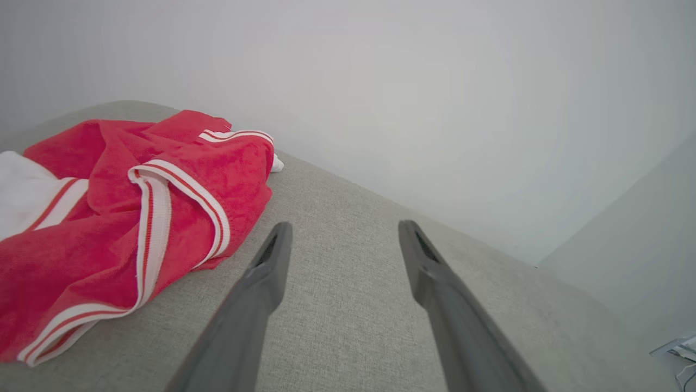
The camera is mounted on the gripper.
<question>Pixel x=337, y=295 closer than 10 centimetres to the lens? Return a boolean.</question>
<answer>False</answer>
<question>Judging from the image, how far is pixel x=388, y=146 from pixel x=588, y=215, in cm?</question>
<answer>56.3 centimetres</answer>
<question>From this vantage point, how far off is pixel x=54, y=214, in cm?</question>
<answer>19.1 centimetres</answer>
